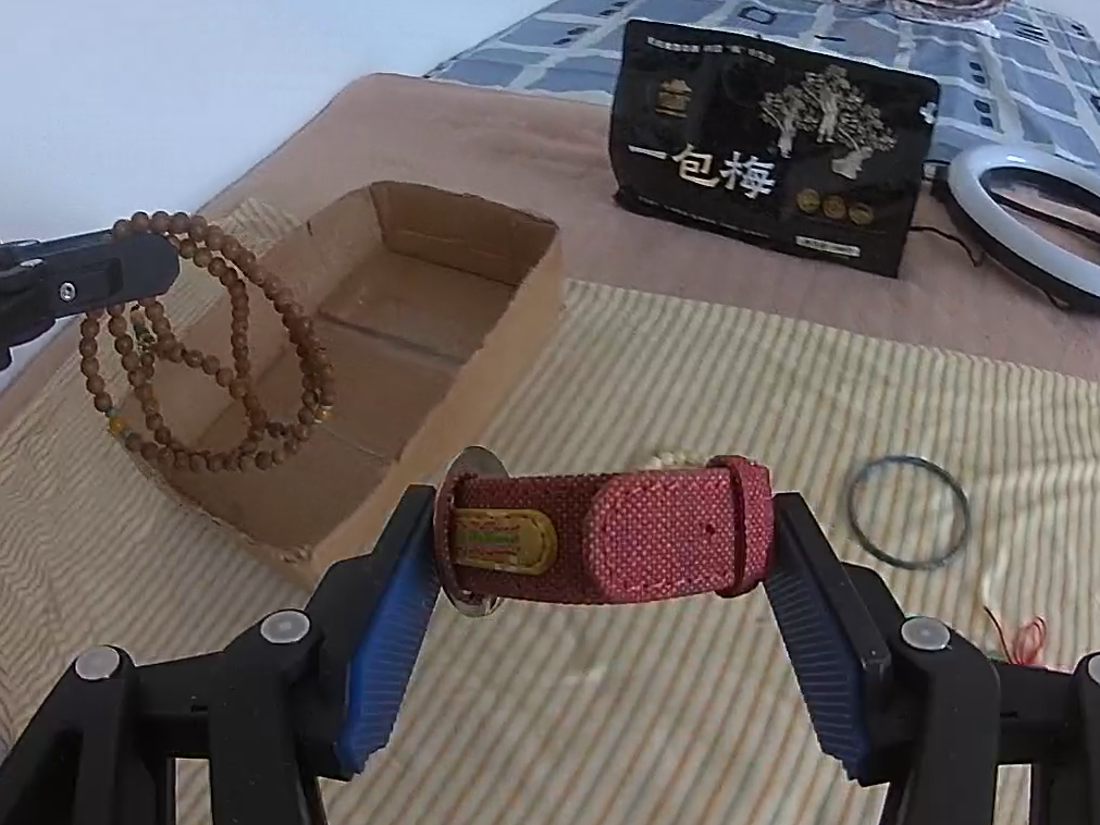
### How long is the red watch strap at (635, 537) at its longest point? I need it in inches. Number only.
2.0

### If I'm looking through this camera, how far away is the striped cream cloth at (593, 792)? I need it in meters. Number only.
0.227

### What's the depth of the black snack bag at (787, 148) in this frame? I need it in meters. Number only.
0.449

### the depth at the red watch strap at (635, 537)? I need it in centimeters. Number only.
8.9

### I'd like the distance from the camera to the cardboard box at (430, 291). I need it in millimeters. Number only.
452

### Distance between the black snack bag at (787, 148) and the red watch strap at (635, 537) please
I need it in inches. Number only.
16.2

